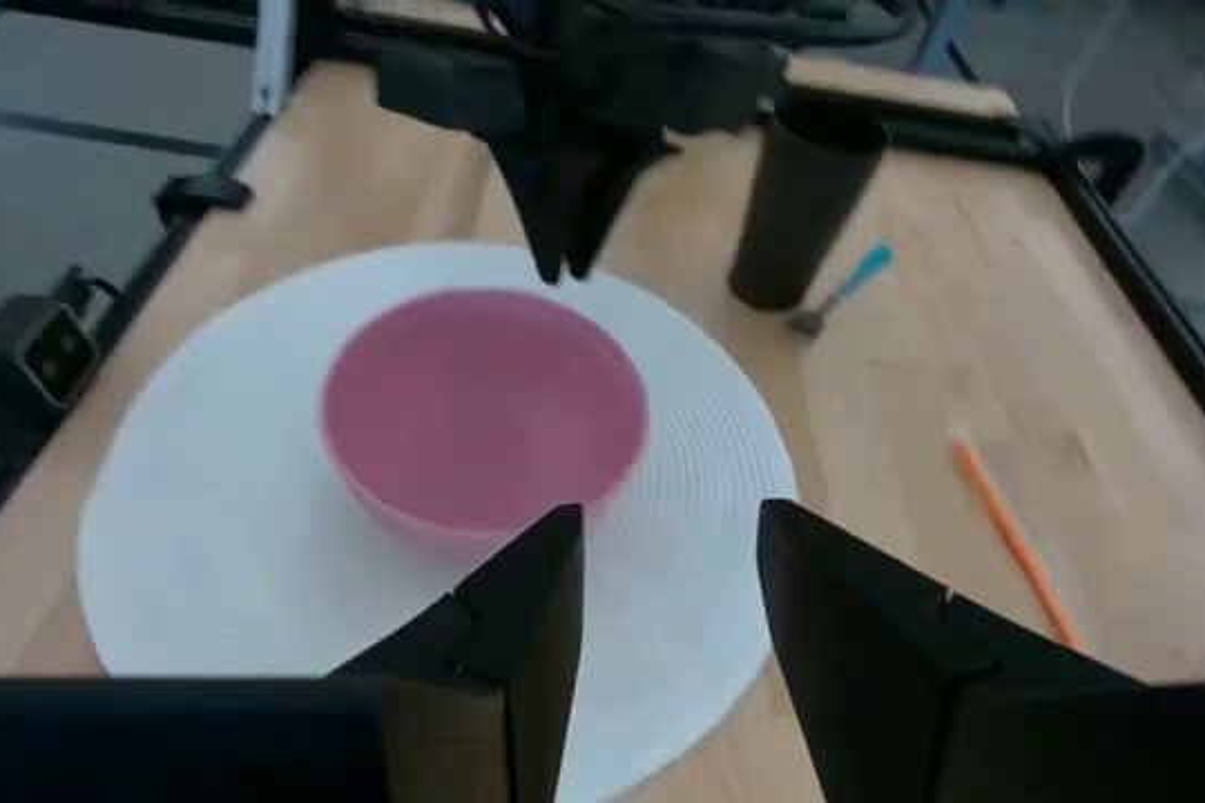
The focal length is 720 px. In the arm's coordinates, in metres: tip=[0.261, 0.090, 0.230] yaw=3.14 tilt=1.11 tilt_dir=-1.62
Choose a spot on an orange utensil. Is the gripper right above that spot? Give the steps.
Orange utensil: pixel (1016, 565)
Spot straight below the gripper: below the image
Gap right in the image ≈ 0.246 m
Gap up in the image ≈ 0.146 m
Image right, in the arm's axes = (cos(yaw), sin(yaw)) = (cos(3.14), sin(3.14)) = (-1.000, 0.002)
Image up, in the arm's axes = (-sin(yaw), cos(yaw)) = (-0.002, -1.000)
Move = gap right × image right + gap up × image up = 0.246 × (-1.000, 0.002) + 0.146 × (-0.002, -1.000) = (-0.246, -0.146) m
Target = tip + move = (0.261, 0.090) + (-0.246, -0.146) = (0.015, -0.056) m
Distance to move = √((-0.246)² + (-0.146)²) = 0.286 m
Lined up (within 0.02 m)? 0.286 ≥ 0.02, so no
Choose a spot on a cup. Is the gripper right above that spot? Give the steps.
Cup: pixel (808, 206)
Spot straight below the gripper: below the image
Gap right in the image ≈ 0.133 m
Gap up in the image ≈ 0.333 m
Image right, in the arm's axes = (cos(yaw), sin(yaw)) = (cos(3.14), sin(3.14)) = (-1.000, 0.002)
Image up, in the arm's axes = (-sin(yaw), cos(yaw)) = (-0.002, -1.000)
Move = gap right × image right + gap up × image up = 0.133 × (-1.000, 0.002) + 0.333 × (-0.002, -1.000) = (-0.134, -0.333) m
Target = tip + move = (0.261, 0.090) + (-0.134, -0.333) = (0.127, -0.243) m
Distance to move = √((-0.134)² + (-0.333)²) = 0.359 m
Lined up (within 0.02 m)? 0.359 ≥ 0.02, so no
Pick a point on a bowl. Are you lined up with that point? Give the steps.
Bowl: pixel (485, 413)
Spot straight below the gripper: below the image
Gap right in the image ≈ -0.053 m
Gap up in the image ≈ 0.200 m
Image right, in the arm's axes = (cos(yaw), sin(yaw)) = (cos(3.14), sin(3.14)) = (-1.000, 0.002)
Image up, in the arm's axes = (-sin(yaw), cos(yaw)) = (-0.002, -1.000)
Move = gap right × image right + gap up × image up = -0.053 × (-1.000, 0.002) + 0.200 × (-0.002, -1.000) = (0.053, -0.200) m
Target = tip + move = (0.261, 0.090) + (0.053, -0.200) = (0.314, -0.110) m
Distance to move = √(0.053² + (-0.200)²) = 0.207 m
Lined up (within 0.02 m)? 0.207 ≥ 0.02, so no
